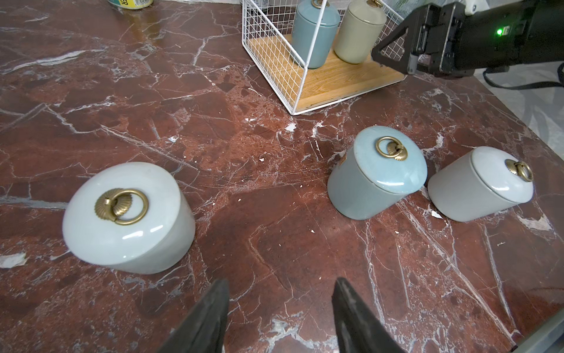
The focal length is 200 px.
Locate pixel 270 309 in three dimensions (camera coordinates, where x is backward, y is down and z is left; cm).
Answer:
(-19.9, 12.7, 1.0)

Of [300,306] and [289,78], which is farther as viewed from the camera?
[289,78]

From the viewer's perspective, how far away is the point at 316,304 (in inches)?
8.23

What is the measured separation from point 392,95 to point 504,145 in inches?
9.67

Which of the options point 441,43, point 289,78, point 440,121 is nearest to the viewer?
point 441,43

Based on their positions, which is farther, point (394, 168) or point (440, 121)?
point (440, 121)

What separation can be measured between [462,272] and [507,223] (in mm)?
138

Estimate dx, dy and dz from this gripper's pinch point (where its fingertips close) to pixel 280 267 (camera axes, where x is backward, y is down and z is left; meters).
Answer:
(-0.124, 0.045, 0.000)

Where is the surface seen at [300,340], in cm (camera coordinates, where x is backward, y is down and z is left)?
(-19.1, 15.0, -1.9)

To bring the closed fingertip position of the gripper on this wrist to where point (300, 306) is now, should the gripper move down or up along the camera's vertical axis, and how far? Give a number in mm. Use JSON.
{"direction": "down", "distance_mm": 77}

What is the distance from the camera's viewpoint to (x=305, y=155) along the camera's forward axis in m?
0.299

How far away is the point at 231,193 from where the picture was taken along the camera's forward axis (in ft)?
0.819

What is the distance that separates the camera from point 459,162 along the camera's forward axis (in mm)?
264

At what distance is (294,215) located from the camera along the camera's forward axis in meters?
0.251

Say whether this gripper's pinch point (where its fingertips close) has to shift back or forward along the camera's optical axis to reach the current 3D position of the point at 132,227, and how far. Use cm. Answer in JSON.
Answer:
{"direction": "forward", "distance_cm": 3.8}

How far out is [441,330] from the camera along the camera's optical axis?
21.9 centimetres

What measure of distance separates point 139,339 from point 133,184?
13.0 centimetres

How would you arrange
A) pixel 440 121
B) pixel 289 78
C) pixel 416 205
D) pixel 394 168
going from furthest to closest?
pixel 440 121
pixel 289 78
pixel 416 205
pixel 394 168

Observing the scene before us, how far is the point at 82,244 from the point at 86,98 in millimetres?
249

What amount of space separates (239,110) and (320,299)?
26.8 cm

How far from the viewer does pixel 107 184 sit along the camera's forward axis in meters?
0.143

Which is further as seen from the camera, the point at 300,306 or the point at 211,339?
the point at 300,306

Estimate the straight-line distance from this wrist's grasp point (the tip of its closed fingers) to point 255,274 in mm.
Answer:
129

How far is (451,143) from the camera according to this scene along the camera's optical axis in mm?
375

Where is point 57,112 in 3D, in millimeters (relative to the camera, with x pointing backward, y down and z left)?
(-258, -77, 292)

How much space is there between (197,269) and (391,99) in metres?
0.443

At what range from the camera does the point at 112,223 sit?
0.130 metres
